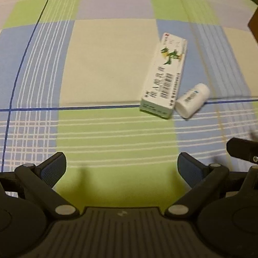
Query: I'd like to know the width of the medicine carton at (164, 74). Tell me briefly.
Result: Approximately 43 millimetres.
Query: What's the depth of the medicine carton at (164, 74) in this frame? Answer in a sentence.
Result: The camera is 238 millimetres from the medicine carton at (164, 74).
